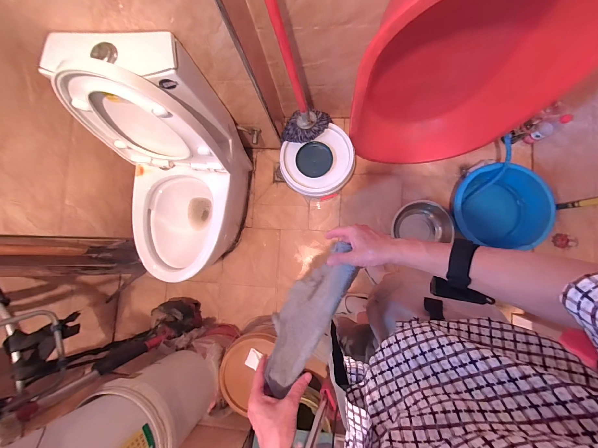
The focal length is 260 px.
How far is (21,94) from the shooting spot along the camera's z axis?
713 millimetres

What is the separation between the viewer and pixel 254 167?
1.443 meters

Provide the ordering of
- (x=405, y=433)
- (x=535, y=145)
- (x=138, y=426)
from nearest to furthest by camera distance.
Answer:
(x=405, y=433) → (x=138, y=426) → (x=535, y=145)

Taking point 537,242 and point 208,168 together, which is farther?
point 537,242

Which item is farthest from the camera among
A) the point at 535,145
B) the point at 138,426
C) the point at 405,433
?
the point at 535,145

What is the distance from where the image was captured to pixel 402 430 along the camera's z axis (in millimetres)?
267

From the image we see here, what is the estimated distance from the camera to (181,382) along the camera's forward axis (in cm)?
89.3

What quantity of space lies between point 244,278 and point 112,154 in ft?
2.655

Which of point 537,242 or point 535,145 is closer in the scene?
point 537,242

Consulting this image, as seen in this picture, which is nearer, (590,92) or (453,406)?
(453,406)

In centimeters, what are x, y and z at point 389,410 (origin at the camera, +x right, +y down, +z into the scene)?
(11.0, 22.9, 31.2)

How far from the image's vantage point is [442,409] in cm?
27.5

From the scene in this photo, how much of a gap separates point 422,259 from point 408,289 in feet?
0.812

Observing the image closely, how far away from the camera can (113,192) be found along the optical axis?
1.055m

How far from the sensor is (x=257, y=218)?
1413mm

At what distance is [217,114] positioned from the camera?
0.894 meters

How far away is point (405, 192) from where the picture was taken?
1.408 meters

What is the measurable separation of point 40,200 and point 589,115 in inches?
81.17

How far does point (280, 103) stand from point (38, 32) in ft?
2.816

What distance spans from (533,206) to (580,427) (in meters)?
1.290

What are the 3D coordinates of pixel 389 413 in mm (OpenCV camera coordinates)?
(110, 230, 309)

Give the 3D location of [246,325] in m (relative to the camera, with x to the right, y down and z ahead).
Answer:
(-0.275, 0.539, 1.347)

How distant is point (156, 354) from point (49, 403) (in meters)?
0.350
